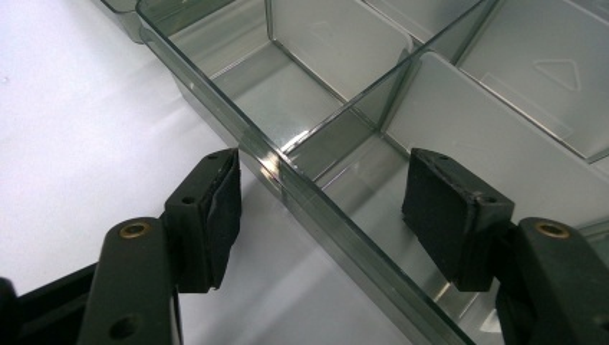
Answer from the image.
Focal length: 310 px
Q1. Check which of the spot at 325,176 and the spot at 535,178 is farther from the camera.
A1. Probably the spot at 325,176.

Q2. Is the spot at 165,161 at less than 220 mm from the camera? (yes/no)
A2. Yes

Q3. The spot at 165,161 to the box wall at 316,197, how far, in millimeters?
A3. approx 72 mm

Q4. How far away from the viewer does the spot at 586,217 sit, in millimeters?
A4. About 75 mm from the camera.

